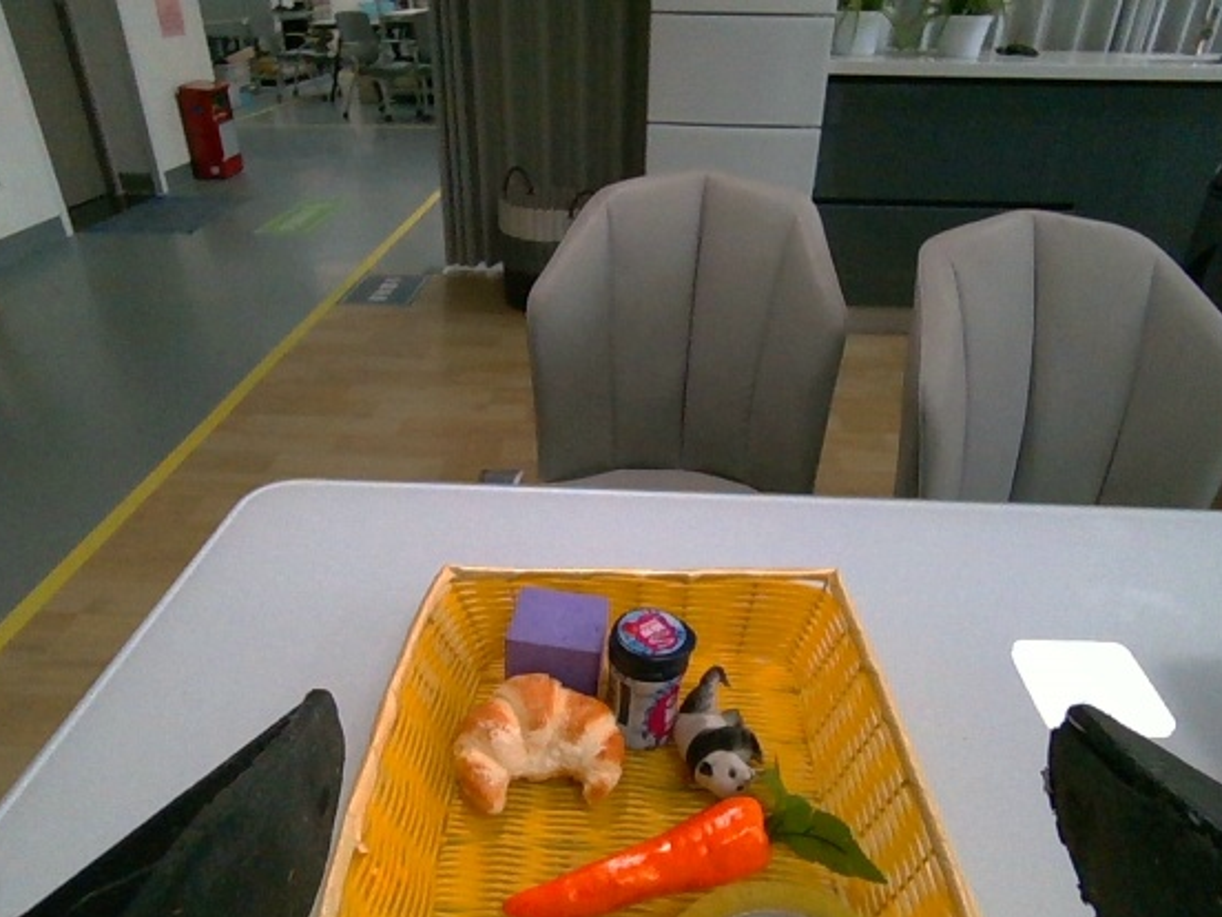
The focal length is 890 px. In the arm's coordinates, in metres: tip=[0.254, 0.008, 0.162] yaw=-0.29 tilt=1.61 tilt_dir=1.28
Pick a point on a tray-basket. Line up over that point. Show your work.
Tray-basket: pixel (377, 909)
Spot straight below the gripper: below the picture
Offset right in the picture ≈ -0.105 m
Offset up in the picture ≈ 0.197 m
Picture right, in the arm's axes = (cos(yaw), sin(yaw)) = (cos(-0.29), sin(-0.29)) = (0.958, -0.286)
Picture up, in the arm's axes = (-sin(yaw), cos(yaw)) = (0.286, 0.958)
Move = offset right × picture right + offset up × picture up = -0.105 × (0.958, -0.286) + 0.197 × (0.286, 0.958) = (-0.044, 0.219) m
Target = tip + move = (0.254, 0.008) + (-0.044, 0.219) = (0.210, 0.227) m
Distance to move = √((-0.044)² + 0.219²) = 0.223 m
Lined up before moving (within 0.02 m)? 0.223 ≥ 0.02, so no
